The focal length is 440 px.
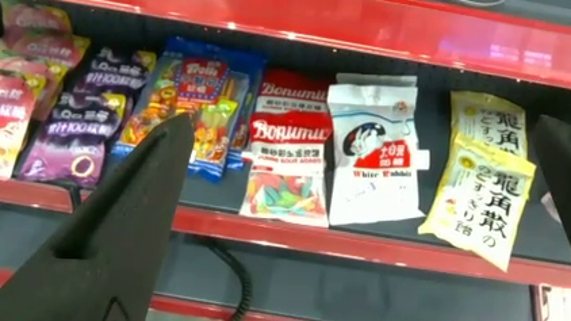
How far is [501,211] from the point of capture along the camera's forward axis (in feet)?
2.066

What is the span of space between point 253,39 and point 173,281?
0.544 metres

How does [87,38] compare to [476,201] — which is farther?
[87,38]

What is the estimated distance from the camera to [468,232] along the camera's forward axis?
0.614 m

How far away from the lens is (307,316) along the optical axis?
94.7cm

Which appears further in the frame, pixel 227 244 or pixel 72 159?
pixel 227 244

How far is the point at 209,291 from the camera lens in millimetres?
972

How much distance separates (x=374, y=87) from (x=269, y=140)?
0.181m

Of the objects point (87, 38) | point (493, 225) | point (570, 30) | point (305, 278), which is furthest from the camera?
point (305, 278)

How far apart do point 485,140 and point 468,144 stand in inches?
1.17

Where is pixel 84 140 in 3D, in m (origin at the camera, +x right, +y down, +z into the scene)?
(-0.290, -0.030, 0.681)

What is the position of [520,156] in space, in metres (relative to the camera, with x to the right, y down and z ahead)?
(0.375, -0.006, 0.679)

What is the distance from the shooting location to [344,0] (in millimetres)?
278

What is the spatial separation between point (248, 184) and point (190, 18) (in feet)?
1.237

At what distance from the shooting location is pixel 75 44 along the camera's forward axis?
0.776 meters

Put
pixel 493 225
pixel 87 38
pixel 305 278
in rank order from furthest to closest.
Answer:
1. pixel 305 278
2. pixel 87 38
3. pixel 493 225

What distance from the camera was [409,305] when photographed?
0.958 meters

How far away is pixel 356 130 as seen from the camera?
66.1 centimetres

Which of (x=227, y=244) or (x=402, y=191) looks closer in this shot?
(x=402, y=191)

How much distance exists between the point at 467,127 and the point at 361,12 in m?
0.495

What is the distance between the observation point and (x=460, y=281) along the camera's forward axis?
98.1 cm

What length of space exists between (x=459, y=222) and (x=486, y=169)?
0.348ft

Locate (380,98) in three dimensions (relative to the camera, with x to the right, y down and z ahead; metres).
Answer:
(0.150, -0.096, 0.683)
